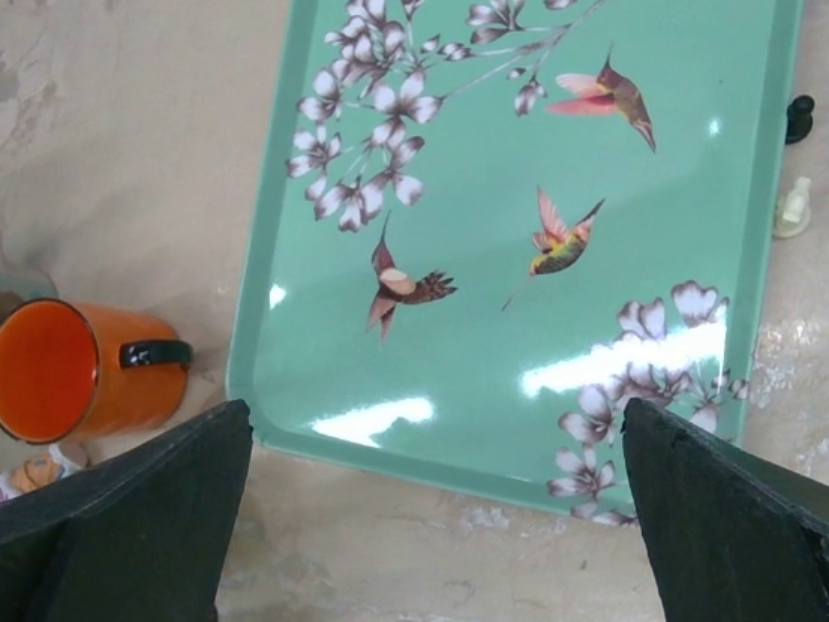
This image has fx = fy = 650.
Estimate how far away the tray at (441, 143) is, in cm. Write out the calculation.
Real span ≈ 30.9 cm
Edge pixels: (261, 182), (768, 255)
Span in the image = √((768 - 261)² + (255 - 182)²) = 512 px
Distance from the camera = focal length × real span / span in the image = 650 × 30.9 / 512 = 39.2 cm
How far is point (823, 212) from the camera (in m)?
0.34
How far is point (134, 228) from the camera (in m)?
0.47
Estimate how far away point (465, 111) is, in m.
0.40
